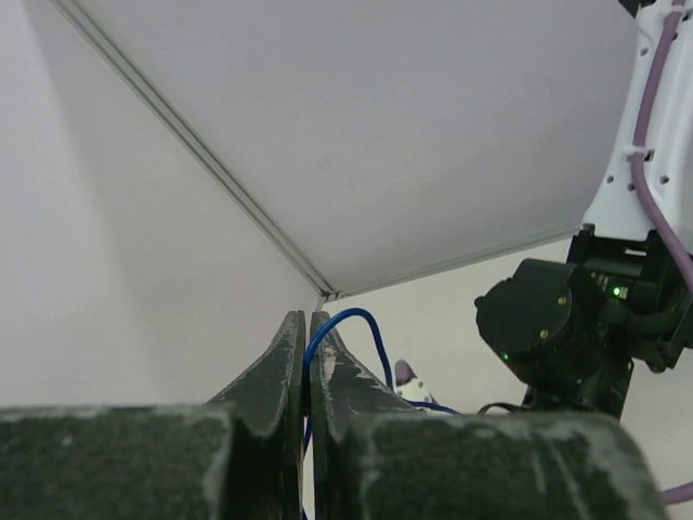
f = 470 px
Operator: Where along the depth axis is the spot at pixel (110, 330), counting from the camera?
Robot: 70.2cm
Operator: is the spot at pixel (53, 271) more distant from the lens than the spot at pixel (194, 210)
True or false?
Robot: false
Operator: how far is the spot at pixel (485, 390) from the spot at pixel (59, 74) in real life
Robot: 85.0cm
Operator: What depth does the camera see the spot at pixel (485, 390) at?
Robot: 70.9cm
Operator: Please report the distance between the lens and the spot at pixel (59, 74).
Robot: 74.1cm
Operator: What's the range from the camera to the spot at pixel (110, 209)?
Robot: 75.4cm
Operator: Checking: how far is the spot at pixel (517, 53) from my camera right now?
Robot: 71.1cm
